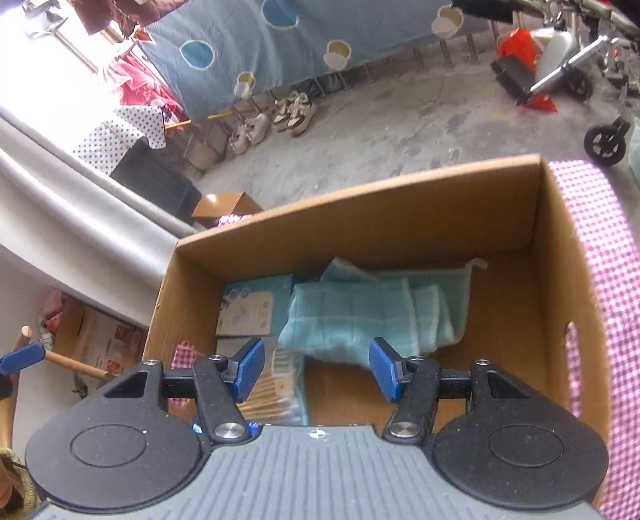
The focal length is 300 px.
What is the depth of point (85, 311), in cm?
107.3
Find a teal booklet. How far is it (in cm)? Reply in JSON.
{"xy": [250, 306], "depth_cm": 34.1}
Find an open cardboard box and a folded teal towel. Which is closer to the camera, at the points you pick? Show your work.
Open cardboard box: pixel (360, 216), depth ≈ 22.9 cm
Folded teal towel: pixel (360, 312), depth ≈ 26.1 cm
Comparison: 22.9 < 26.1
Closer to the camera: open cardboard box
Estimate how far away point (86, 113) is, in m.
1.134
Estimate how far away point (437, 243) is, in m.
0.241
